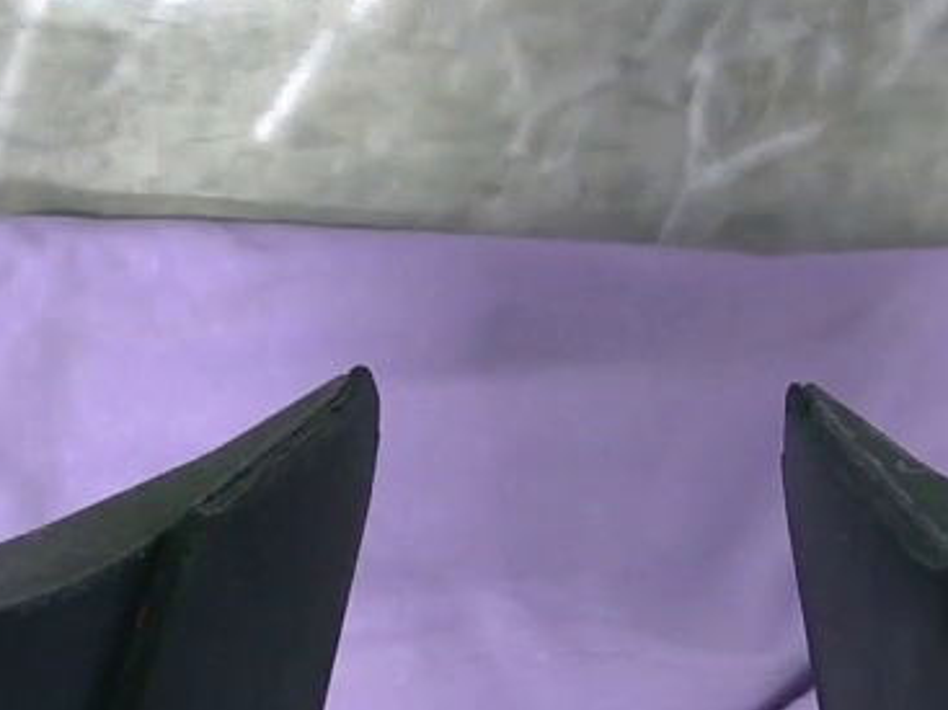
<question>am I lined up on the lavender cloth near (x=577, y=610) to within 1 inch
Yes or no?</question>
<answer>No</answer>
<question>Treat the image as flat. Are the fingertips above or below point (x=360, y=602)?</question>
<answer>Above</answer>
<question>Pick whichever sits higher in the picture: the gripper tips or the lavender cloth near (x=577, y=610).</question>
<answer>The gripper tips</answer>
